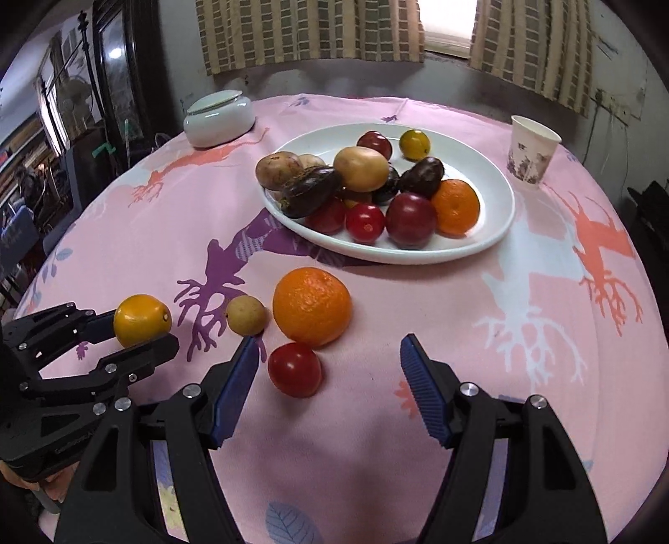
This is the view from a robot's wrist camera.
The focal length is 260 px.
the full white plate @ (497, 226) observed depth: 176 millimetres
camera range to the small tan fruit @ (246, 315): 146 millimetres
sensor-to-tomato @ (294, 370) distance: 127 millimetres
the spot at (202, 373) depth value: 147 millimetres
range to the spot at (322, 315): 133 millimetres
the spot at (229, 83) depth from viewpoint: 911 millimetres
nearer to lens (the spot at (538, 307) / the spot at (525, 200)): the spot at (538, 307)
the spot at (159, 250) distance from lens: 224 millimetres
